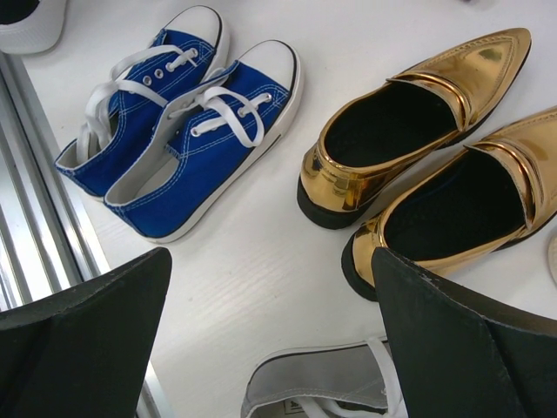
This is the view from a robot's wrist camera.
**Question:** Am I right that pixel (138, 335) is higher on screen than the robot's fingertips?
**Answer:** No.

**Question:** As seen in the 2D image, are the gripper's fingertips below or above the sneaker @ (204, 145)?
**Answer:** Below.

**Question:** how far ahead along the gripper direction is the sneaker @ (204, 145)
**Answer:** About 6.7 inches.

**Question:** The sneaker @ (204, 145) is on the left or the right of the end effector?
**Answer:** Left.

